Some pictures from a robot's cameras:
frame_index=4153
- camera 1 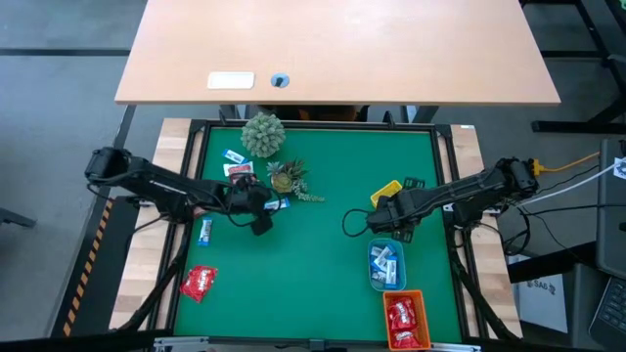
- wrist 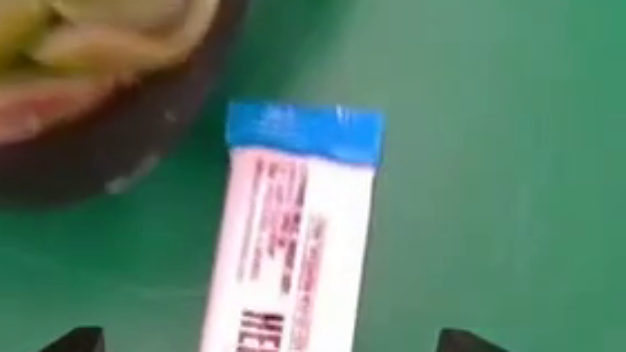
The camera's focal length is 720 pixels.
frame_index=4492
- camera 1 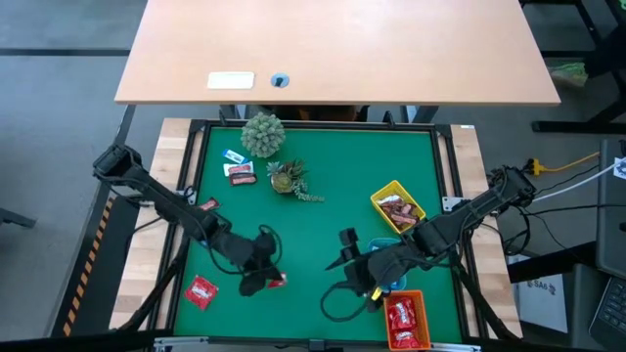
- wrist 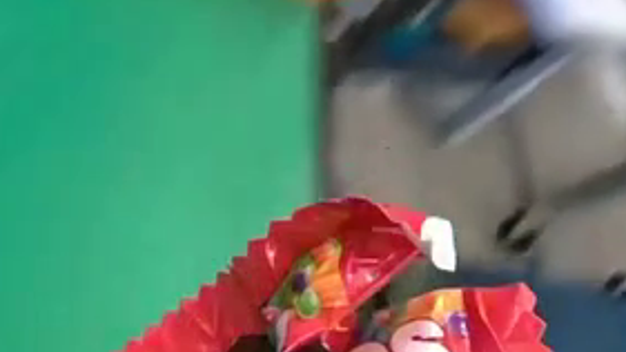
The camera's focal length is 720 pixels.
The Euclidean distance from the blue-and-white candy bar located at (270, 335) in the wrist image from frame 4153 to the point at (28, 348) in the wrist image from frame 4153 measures 5.3 cm.
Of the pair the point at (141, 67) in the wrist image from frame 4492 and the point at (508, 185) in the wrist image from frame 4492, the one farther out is the point at (508, 185) in the wrist image from frame 4492.
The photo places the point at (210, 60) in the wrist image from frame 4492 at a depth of 35.8 cm.
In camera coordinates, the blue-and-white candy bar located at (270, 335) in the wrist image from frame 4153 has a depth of 14.2 cm.
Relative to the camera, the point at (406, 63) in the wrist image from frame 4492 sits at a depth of 109.0 cm.
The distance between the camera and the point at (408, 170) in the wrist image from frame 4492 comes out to 191.6 cm.
